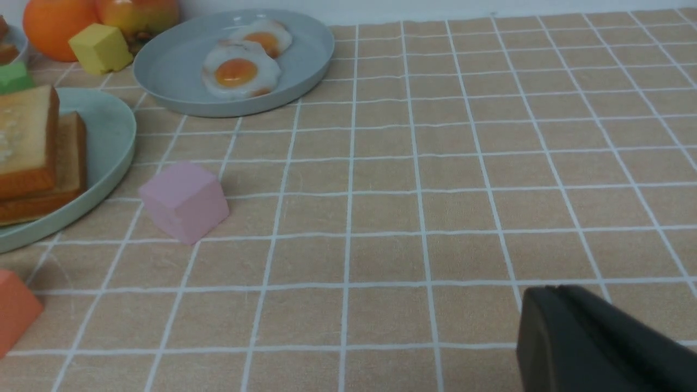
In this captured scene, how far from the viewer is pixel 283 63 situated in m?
0.480

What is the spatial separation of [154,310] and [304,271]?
8.7 centimetres

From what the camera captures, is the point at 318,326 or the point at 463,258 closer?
the point at 318,326

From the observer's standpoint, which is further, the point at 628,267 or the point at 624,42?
the point at 624,42

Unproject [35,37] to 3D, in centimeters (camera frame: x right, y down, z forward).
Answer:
(-31.4, -16.3, 48.1)

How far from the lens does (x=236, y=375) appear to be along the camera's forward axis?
0.248 meters

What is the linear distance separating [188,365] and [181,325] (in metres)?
0.026

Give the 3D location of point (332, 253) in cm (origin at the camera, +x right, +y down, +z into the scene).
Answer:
(-1.6, 3.0, 30.3)

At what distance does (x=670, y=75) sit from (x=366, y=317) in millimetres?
356

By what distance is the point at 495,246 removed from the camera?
0.984 feet

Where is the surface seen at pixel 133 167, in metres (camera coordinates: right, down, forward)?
(-0.171, -0.028, 0.376)

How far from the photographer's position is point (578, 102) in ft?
1.342

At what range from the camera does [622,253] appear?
291mm

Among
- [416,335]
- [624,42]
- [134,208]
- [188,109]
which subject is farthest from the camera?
[624,42]

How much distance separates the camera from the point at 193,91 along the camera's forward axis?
1.464ft

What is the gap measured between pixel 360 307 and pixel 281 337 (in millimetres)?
45

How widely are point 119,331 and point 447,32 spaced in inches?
16.34

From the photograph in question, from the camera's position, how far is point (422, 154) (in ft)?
1.214

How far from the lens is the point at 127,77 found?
1.580 ft

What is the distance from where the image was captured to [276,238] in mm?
315

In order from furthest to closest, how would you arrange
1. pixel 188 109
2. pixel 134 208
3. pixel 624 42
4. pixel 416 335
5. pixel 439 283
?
pixel 624 42, pixel 188 109, pixel 134 208, pixel 439 283, pixel 416 335

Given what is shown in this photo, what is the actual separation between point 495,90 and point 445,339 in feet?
0.832

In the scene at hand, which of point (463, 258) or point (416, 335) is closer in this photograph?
point (416, 335)
